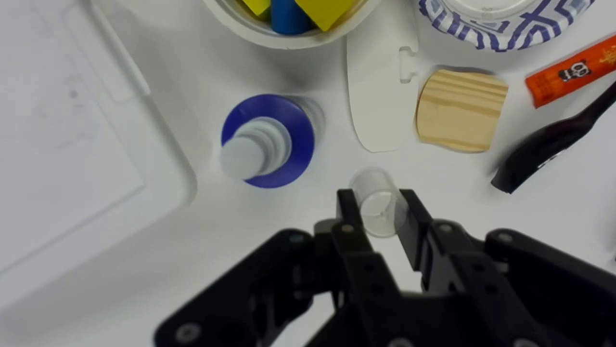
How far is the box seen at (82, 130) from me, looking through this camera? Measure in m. Around 0.216 meters.
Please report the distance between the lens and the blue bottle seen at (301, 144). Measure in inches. Looks like 7.5 inches.
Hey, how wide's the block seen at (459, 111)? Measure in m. About 0.071 meters, judging by the image.
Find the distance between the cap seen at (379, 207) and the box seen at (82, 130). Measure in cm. roughly 18.4 centimeters
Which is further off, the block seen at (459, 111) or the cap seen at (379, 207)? Probably the block.
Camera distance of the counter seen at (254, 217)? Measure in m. Around 0.348 meters.
